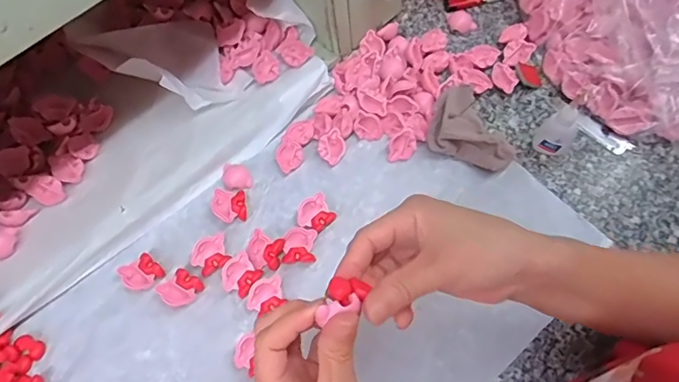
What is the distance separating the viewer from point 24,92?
0.551 meters

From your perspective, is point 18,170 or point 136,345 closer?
point 136,345

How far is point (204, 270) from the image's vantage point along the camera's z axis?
0.469 m

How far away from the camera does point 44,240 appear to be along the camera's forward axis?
19.03 inches

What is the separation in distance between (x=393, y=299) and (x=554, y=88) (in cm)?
38.1

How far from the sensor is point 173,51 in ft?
1.753

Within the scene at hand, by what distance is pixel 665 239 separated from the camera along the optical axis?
466 mm

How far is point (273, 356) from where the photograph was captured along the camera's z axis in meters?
0.280

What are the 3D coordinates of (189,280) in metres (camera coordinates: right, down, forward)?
(-0.143, 0.085, 0.465)

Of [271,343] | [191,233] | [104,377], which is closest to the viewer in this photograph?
[271,343]

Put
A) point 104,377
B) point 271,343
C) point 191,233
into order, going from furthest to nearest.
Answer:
point 191,233
point 104,377
point 271,343

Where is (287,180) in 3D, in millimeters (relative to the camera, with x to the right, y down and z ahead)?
(-55, -11, 520)

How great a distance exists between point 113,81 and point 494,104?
0.425m

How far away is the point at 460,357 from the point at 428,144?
0.688 ft

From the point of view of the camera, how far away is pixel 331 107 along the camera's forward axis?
0.534m

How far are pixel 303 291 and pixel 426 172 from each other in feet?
0.575

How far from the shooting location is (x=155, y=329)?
0.459m

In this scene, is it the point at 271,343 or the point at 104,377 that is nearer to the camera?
the point at 271,343

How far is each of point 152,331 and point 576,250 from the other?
0.370 metres

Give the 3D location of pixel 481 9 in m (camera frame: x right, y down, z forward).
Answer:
(0.174, -0.223, 0.600)

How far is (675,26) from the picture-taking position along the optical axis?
48.2 centimetres
